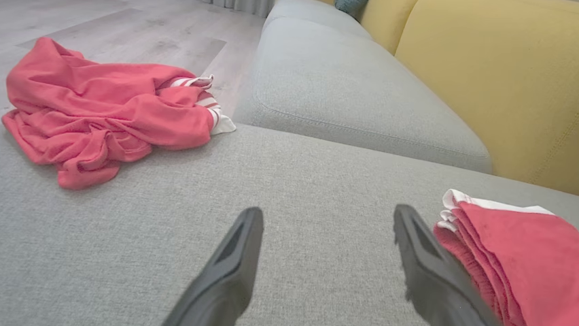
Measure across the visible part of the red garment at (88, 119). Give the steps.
Physical span ≈ 18.8 cm
Endpoints: (10, 102), (199, 145)
Span in pixels = √((199 − 10)² + (145 − 102)²) = 194 px
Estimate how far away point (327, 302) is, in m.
0.230
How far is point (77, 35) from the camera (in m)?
1.601
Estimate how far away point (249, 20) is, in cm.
306.7
